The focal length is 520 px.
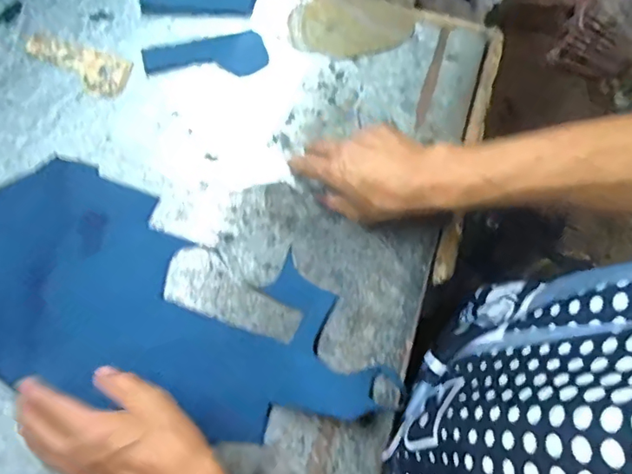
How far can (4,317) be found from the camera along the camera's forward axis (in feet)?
1.59

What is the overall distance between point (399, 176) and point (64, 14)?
46.5cm

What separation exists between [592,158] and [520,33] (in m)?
1.63

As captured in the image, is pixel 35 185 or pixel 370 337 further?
pixel 35 185

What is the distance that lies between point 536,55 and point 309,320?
1632mm

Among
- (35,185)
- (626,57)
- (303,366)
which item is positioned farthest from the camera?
(626,57)

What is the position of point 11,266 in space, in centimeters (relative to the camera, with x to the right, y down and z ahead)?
(-29.5, 2.8, 50.6)

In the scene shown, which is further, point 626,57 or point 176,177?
point 626,57

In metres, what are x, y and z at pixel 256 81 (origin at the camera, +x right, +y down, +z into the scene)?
(-0.068, -0.177, 0.594)

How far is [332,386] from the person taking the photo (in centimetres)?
46.1

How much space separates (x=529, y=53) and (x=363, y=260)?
1573mm

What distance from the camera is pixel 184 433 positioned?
0.36 m

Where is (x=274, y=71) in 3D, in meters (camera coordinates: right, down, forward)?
(-0.047, -0.190, 0.600)

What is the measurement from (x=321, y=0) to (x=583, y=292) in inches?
17.91

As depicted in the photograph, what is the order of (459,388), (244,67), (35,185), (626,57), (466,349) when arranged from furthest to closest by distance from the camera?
(626,57) → (244,67) → (35,185) → (466,349) → (459,388)

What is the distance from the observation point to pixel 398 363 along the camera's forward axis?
472 mm

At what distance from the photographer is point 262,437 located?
451 mm

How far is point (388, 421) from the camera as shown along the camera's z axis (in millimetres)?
457

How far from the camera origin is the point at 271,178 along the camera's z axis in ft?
1.79

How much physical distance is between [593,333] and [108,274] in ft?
1.38

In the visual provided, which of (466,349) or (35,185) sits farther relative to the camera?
(35,185)

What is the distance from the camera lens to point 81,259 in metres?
0.52

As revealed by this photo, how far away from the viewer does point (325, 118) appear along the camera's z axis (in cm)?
57.1
